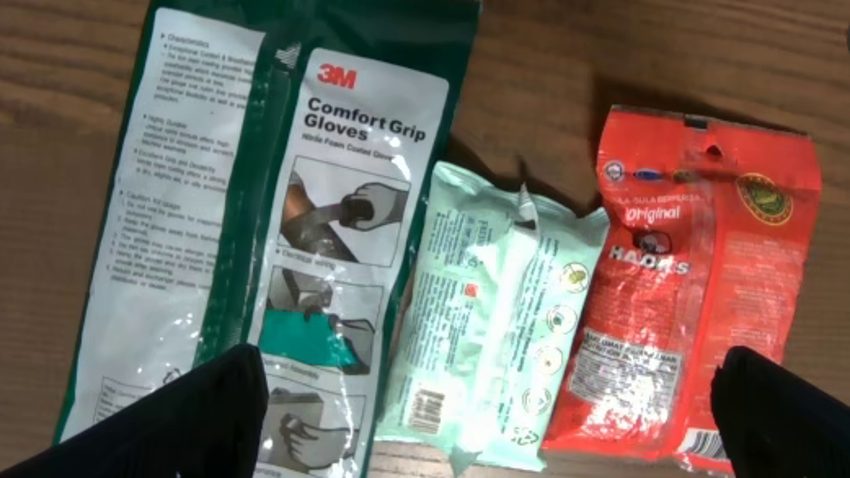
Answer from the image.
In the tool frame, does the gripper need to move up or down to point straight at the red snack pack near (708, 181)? down
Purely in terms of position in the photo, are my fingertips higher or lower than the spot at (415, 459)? higher
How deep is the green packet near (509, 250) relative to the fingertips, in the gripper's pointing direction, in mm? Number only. 120
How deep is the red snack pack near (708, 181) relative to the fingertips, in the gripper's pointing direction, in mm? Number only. 139
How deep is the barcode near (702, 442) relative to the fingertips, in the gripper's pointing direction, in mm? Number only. 90
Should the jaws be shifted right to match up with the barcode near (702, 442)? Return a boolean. true
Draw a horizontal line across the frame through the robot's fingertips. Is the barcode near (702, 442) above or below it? below
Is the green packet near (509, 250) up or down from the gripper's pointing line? down
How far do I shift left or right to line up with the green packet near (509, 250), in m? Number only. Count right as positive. 0.010
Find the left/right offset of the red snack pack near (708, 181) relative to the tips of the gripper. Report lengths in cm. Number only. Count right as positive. 9.8
